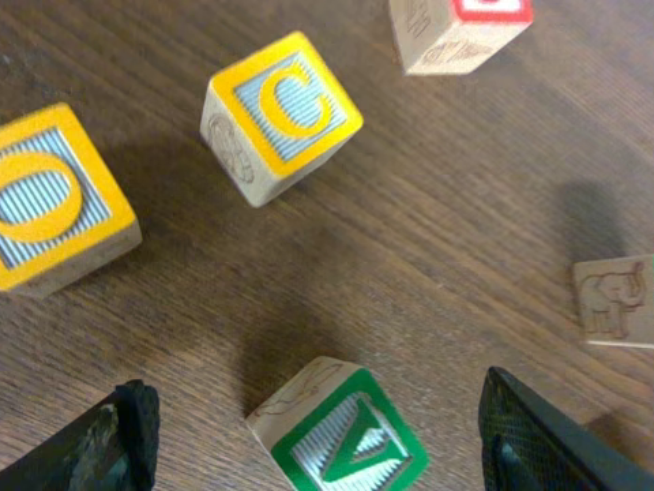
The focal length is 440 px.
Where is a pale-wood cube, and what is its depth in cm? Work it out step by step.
Pixel: (450, 32)
Edge pixels: (395, 37), (514, 37)
Apparent size = 514 - 395 = 119 px
Actual size: about 3.9 cm
Depth = focal length * actual size / apparent size = 440 * 3.9 / 119 = 14.4 cm
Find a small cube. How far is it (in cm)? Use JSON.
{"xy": [653, 299], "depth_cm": 14.1}
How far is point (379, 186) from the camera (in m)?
0.150
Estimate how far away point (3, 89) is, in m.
0.120
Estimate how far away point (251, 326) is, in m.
0.130
